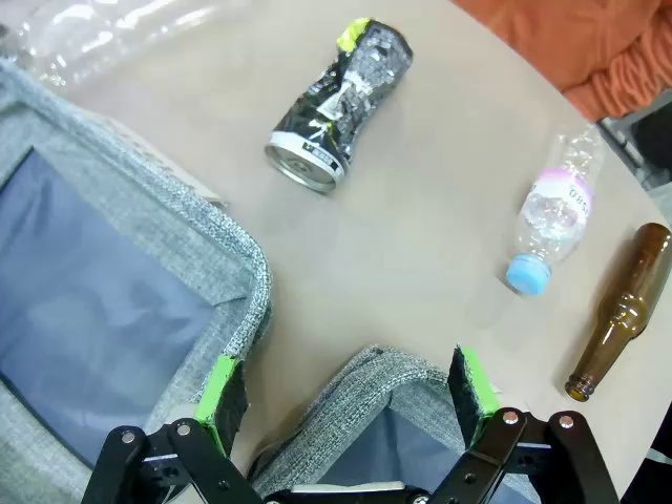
Looking through the camera, the crushed black can at (338, 103) is about 23 centimetres away.
The crushed black can at (338, 103) and point (631, 356) are 36 centimetres apart.
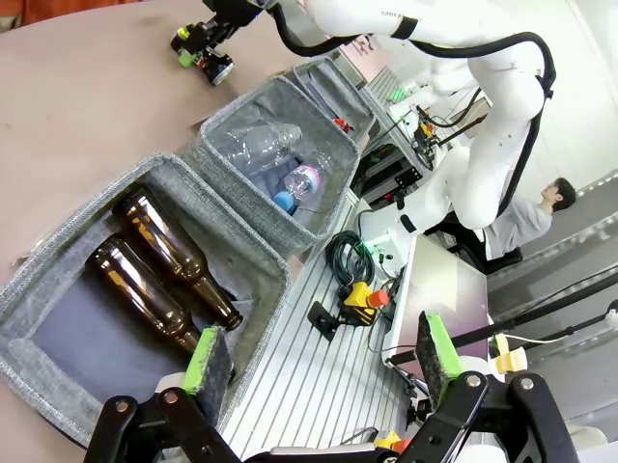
Looking through the camera, the Bottle basket at (79, 328) is about 29 centimetres away.
Point (437, 70) and the Bottle basket at (79, 328) are 170 centimetres apart.
